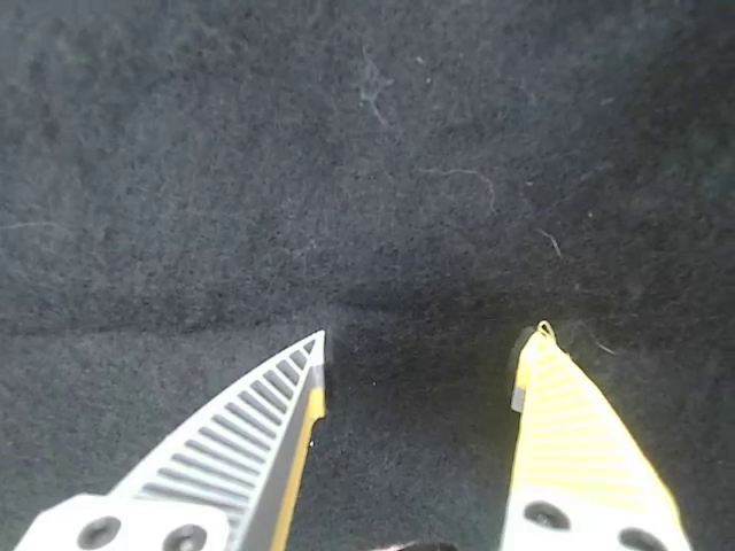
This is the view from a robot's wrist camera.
Of the two, the point at column 603, row 521 and the point at column 301, row 28, which is closest to the camera? Reply in plain English. -> The point at column 603, row 521.
How far off is the point at column 94, row 51 from whoever took this picture? Reply in plain English. -> Depth: 113 mm.
Judging by depth only, is the point at column 184, row 504 nearer to the viewer than the point at column 586, row 321? -> yes
